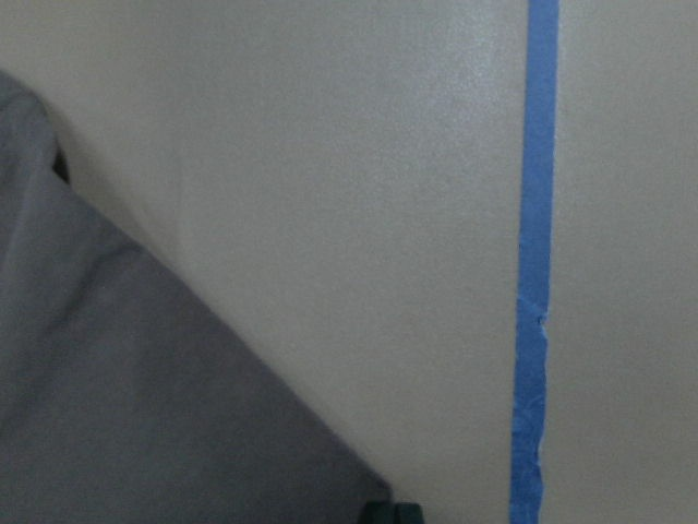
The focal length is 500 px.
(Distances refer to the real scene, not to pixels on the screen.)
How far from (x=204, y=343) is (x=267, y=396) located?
28 mm

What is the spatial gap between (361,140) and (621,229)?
0.090 metres

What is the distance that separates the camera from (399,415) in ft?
0.528

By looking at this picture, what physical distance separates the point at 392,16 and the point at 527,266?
9.8cm

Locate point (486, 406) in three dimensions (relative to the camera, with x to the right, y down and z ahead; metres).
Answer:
(0.043, 0.046, 0.160)

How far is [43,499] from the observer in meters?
0.160

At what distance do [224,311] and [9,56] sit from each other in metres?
0.122

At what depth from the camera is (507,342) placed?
0.162m

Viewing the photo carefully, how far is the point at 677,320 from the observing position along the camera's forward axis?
16.0 centimetres

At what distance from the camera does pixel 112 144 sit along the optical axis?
0.577 ft

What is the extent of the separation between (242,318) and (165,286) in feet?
0.096

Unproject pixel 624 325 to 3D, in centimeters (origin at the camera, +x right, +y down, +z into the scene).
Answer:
(8.7, 2.1, 16.1)

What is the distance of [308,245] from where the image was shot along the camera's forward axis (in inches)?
6.64

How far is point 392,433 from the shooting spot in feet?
0.526

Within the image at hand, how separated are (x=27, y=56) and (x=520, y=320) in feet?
0.640

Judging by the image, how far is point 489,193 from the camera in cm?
16.8

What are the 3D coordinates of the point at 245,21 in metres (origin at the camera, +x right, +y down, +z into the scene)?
(-0.037, -0.085, 0.178)

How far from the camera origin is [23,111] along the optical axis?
0.178m
